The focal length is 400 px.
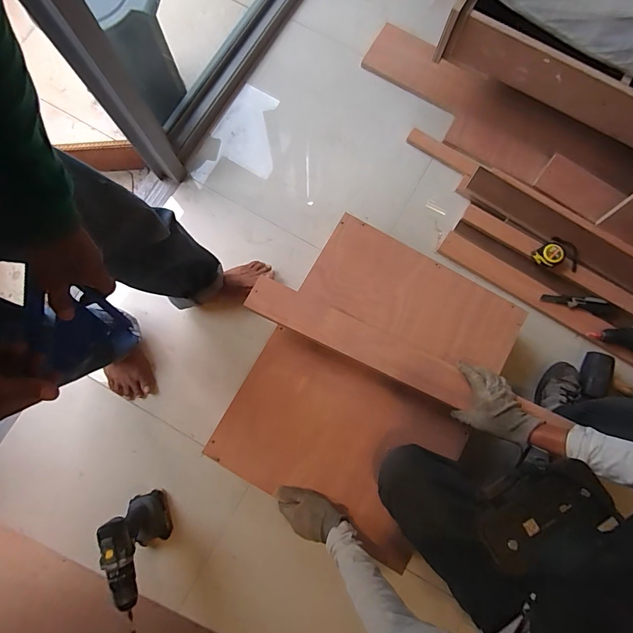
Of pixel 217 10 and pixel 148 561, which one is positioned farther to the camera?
pixel 217 10

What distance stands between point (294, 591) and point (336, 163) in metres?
1.09

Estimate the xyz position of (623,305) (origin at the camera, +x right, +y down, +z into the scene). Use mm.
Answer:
(782, -29, 1004)

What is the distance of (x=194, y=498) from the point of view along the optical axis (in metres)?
0.98

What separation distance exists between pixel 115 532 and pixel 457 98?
1340mm

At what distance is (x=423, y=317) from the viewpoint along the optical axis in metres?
0.90

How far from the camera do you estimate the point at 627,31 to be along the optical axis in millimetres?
740

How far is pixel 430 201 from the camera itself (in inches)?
42.61

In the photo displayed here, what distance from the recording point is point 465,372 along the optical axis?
78.1 centimetres

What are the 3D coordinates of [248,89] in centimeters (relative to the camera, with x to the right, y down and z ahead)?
(-19.3, -64.8, 110.5)

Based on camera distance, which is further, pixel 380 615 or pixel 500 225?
pixel 500 225

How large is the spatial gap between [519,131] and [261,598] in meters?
1.36

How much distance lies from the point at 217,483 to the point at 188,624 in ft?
0.98

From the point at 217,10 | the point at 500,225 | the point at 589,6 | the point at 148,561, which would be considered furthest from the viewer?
the point at 217,10

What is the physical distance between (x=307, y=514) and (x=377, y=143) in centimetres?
96.4

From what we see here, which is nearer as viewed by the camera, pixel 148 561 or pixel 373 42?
pixel 148 561

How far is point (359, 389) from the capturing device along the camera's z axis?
34.11 inches

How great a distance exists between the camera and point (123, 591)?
0.77 meters

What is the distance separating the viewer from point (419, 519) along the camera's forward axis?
730mm

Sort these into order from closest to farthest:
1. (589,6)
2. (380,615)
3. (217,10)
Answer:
1. (380,615)
2. (589,6)
3. (217,10)

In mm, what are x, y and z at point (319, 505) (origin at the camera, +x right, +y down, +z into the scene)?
(5, 387, 826)

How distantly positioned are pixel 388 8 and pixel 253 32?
15.92 inches

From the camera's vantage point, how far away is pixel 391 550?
85.2cm
